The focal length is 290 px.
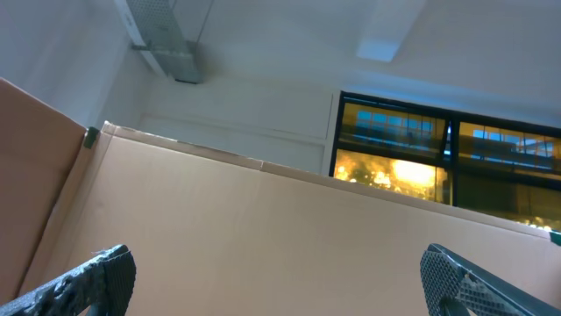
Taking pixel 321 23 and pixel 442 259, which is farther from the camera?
pixel 321 23

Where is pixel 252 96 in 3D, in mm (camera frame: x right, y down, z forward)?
(-263, -584, 2656)

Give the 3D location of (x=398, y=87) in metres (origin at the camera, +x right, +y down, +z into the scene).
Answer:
(1.014, -0.618, 2.450)

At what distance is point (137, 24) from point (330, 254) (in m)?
2.39

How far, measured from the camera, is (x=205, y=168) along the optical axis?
86.9 centimetres

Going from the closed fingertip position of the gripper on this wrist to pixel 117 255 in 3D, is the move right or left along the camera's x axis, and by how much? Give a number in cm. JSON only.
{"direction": "left", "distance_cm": 4.9}

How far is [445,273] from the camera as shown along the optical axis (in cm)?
8.1

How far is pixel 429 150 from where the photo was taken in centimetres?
256.8

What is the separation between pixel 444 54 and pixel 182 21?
217.8cm

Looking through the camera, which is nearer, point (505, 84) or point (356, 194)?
point (356, 194)

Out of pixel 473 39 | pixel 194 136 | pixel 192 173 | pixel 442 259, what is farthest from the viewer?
pixel 194 136

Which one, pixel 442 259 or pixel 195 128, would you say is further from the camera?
pixel 195 128

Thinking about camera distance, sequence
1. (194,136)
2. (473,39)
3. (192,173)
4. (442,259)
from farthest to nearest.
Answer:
(194,136) > (473,39) > (192,173) > (442,259)

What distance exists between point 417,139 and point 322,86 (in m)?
1.00

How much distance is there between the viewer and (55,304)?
6.3 cm

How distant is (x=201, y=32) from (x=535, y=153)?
3.19 meters

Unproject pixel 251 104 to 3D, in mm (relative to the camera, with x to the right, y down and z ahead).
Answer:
(-277, -498, 2635)

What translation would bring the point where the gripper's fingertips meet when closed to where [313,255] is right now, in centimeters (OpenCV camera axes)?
(9.4, 24.6, 72.5)

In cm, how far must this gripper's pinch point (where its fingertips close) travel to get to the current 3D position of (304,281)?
77.5

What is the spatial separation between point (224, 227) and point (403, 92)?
2215 millimetres

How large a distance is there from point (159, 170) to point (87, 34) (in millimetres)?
2266

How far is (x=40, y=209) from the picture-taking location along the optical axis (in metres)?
0.71

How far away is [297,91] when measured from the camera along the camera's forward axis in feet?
8.68

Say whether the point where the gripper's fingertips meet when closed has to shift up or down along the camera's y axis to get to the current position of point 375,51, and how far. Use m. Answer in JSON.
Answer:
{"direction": "up", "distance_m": 0.832}

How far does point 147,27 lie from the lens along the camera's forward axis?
2.28 meters

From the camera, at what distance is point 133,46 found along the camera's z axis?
2.50m

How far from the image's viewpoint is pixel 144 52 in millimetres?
2543
